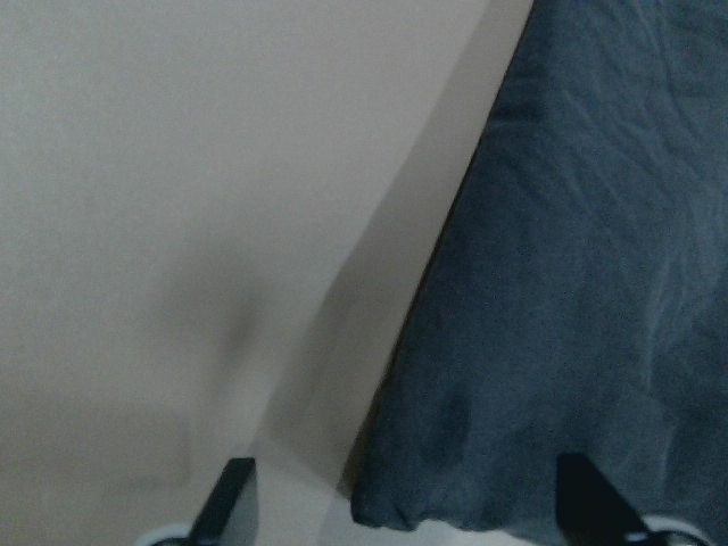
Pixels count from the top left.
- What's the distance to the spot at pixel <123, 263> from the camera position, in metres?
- around 0.141 m
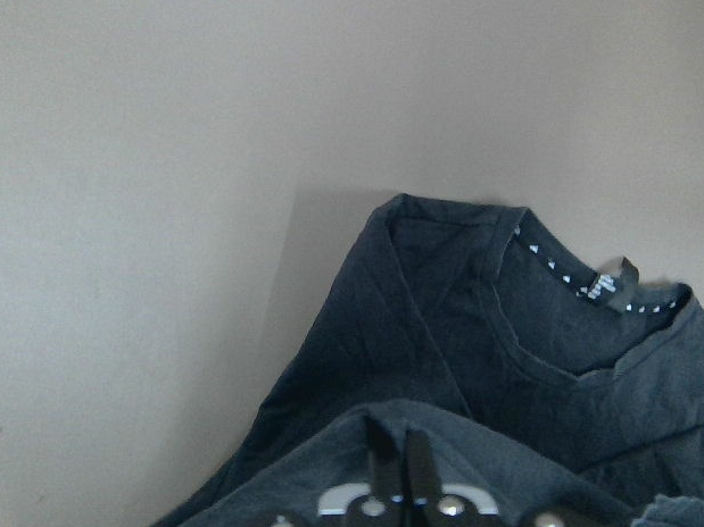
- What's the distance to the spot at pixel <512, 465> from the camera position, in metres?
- around 0.178 m
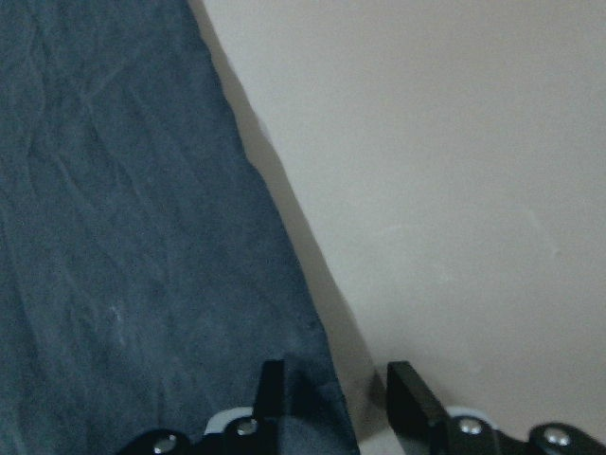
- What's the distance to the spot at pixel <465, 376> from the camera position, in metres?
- around 0.125 m
